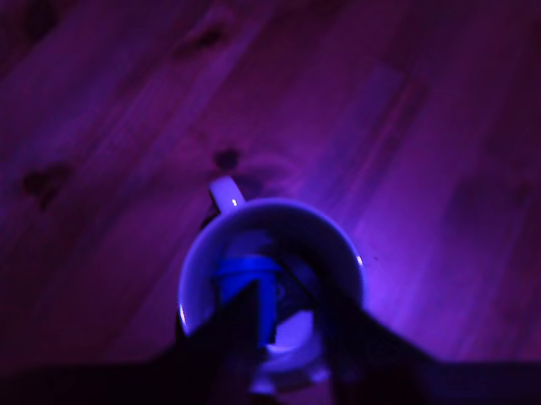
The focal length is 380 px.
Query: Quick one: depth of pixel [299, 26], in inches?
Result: Roughly 12.1 inches.
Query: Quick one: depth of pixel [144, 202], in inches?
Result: Roughly 10.2 inches.
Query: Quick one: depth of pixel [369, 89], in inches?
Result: Roughly 11.5 inches.
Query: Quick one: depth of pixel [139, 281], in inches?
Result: Roughly 9.6 inches.
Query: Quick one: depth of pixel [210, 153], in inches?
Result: Roughly 10.7 inches.
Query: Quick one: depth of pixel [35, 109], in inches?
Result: Roughly 10.9 inches.
